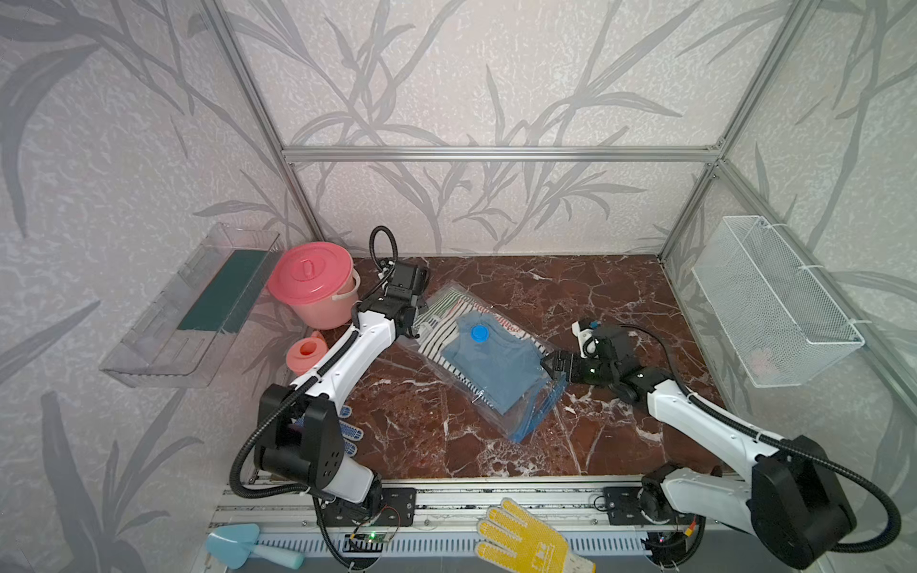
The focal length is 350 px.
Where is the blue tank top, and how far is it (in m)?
(504, 367), 0.918 m
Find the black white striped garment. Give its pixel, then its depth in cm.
(431, 338), 98.7 cm
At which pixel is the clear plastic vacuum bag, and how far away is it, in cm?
(493, 361), 91.6 cm
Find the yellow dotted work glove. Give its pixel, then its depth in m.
(510, 530), 0.717 m
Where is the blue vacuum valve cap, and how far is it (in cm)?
(480, 333), 96.5 cm
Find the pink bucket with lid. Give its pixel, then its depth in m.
(320, 280), 0.915 m
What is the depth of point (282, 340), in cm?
99.7
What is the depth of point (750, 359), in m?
0.760
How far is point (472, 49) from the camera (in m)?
0.793
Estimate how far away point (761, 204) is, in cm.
83.5
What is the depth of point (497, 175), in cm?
103.6
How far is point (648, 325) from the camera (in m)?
1.053
